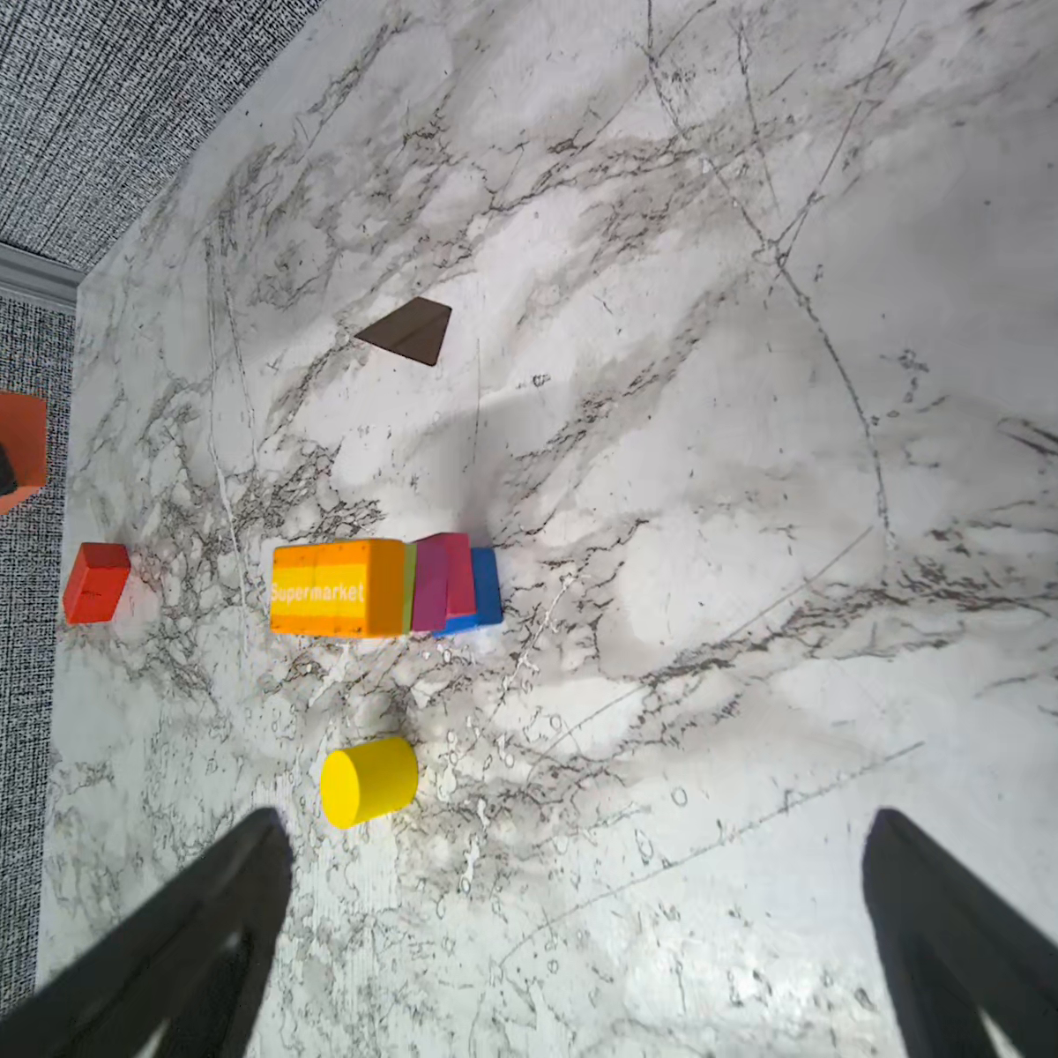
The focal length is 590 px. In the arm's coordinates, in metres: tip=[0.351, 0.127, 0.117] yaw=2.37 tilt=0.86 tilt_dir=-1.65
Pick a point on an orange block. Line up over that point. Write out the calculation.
Orange block: at (335, 589)
Spot straight below the gripper: (778, 735)
Gap right in the picture: about -0.113 m
Gap up in the picture: about 0.041 m
Picture right, in the arm's axes = (cos(yaw), sin(yaw)) = (cos(2.37), sin(2.37)) = (-0.717, 0.697)
Picture up, in the arm's axes = (-sin(yaw), cos(yaw)) = (-0.697, -0.717)
Move = gap right * picture right + gap up * picture up = -0.113 * (-0.717, 0.697) + 0.041 * (-0.697, -0.717) = (0.052, -0.108) m
Goal = tip + move = (0.351, 0.127) + (0.052, -0.108) = (0.403, 0.019) m
Distance to move = sqrt(0.052^2 + (-0.108)^2) = 0.120 m
Lined up already (within 0.02 m)? 0.120 >= 0.02, so no
